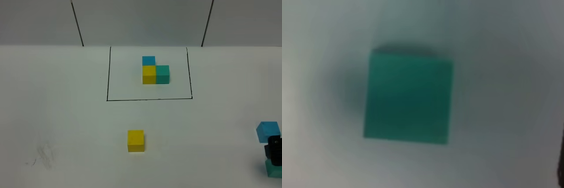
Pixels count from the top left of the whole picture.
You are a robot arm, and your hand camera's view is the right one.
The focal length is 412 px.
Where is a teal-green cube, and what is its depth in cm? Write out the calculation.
Pixel: (408, 97)
Edge pixels: (367, 92), (450, 99)
Span in pixels = √((450 - 367)² + (99 - 92)²) = 83 px
True span ≈ 4.0 cm
Distance from the camera = focal length · true span / span in pixels = 412 · 4.0 / 83 = 19.9 cm
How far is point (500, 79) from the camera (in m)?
0.233
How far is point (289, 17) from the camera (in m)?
0.229
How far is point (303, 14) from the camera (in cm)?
23.0
